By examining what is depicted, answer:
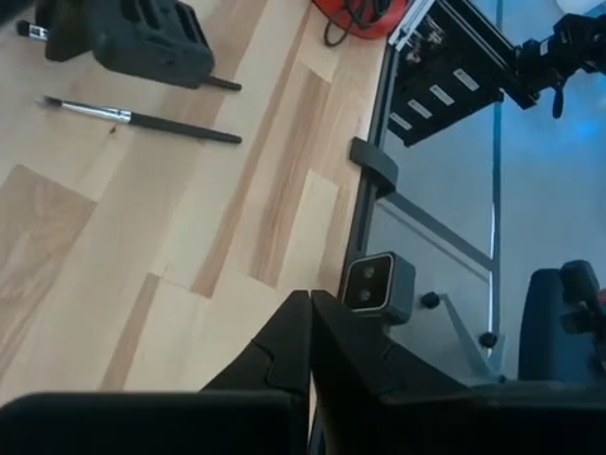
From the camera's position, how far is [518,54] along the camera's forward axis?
627 millimetres

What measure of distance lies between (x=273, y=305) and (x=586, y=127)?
4087mm

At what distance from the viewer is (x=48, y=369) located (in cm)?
19.8

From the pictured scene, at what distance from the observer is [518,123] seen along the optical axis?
9.084ft

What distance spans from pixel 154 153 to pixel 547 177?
119.48 inches

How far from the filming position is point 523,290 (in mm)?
2156

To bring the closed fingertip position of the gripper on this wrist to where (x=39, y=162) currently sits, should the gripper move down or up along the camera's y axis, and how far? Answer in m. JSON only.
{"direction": "up", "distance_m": 0.057}

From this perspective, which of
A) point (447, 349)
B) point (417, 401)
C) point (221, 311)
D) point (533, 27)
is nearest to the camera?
point (417, 401)

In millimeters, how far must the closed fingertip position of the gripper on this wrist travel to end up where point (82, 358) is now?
163

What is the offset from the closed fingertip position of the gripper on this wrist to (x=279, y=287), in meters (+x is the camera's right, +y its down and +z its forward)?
(-0.021, 0.023, 0.185)

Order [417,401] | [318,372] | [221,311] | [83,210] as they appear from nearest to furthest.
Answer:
[417,401], [318,372], [83,210], [221,311]

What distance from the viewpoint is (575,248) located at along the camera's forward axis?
2677 mm

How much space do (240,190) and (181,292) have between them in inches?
3.47

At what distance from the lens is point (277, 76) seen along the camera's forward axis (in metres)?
0.355

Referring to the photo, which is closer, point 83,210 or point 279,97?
point 83,210

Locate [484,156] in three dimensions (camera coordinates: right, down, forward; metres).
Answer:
(1.011, -0.399, 2.352)

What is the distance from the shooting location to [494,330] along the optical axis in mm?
1901

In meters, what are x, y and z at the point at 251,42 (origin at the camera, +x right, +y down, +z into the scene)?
(-0.044, -0.159, 0.349)

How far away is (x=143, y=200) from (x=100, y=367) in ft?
0.332

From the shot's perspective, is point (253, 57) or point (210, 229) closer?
point (210, 229)

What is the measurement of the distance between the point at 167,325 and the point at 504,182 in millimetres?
2499

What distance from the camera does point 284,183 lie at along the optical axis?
325mm

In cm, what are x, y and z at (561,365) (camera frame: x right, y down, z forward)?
(68.5, 36.8, 111.8)

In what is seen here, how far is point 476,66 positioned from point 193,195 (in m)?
0.502

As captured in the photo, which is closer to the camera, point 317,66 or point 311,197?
point 311,197

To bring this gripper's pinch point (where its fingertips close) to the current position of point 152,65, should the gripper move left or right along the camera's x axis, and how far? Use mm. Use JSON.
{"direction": "left", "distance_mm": 72}

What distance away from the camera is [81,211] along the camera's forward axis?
0.752ft
